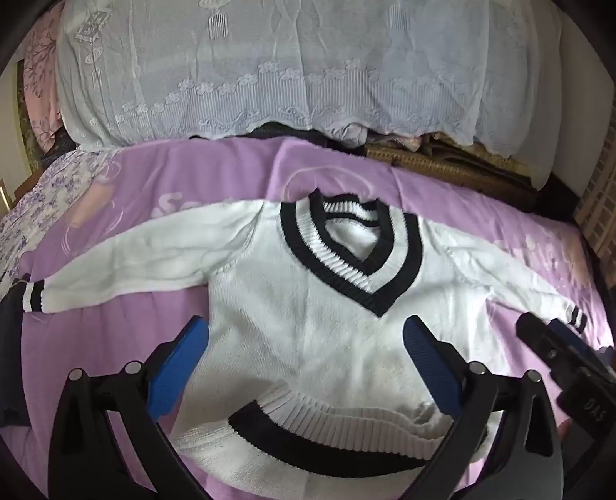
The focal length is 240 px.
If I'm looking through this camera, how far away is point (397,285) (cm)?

Around 26.8 centimetres

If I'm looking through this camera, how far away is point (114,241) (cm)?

Around 26.1 centimetres

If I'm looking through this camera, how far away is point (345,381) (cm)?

Around 18.1 centimetres

